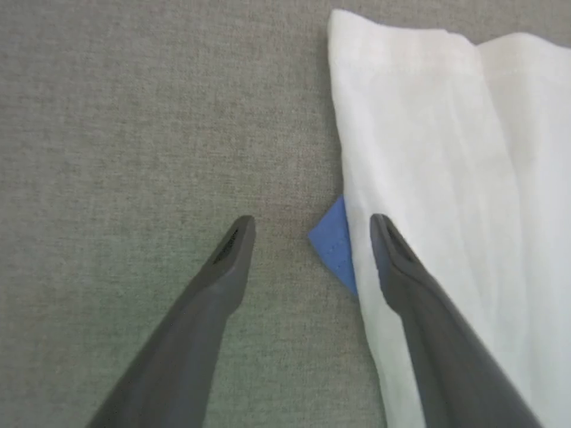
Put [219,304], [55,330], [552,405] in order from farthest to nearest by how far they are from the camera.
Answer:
1. [552,405]
2. [55,330]
3. [219,304]

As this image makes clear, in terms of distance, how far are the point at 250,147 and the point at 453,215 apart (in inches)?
3.62

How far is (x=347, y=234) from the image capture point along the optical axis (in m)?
0.119

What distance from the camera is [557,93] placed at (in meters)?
0.135

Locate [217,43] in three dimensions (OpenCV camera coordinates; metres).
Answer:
(-0.027, -0.067, 0.114)

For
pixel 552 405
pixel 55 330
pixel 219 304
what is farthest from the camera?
pixel 552 405

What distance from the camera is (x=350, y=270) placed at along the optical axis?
0.120 meters

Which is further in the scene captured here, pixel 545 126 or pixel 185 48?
pixel 545 126

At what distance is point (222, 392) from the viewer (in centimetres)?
11.6

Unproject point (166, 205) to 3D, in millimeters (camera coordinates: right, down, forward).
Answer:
(-45, -3, 111)

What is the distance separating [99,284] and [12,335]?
3.5cm

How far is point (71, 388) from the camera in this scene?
0.357 ft

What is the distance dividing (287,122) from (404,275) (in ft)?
0.238

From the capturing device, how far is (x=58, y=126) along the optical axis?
10.7cm

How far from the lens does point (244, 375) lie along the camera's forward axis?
0.383 feet

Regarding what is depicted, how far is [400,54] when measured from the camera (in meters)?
0.122

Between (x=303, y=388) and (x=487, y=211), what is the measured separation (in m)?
0.110

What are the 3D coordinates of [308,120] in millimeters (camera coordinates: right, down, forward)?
(9, -38, 118)

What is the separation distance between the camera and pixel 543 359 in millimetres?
131

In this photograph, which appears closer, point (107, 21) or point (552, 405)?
point (107, 21)

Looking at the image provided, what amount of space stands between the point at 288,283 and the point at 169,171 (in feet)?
0.206

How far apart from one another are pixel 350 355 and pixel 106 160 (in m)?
0.122

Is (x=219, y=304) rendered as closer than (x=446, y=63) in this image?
Yes
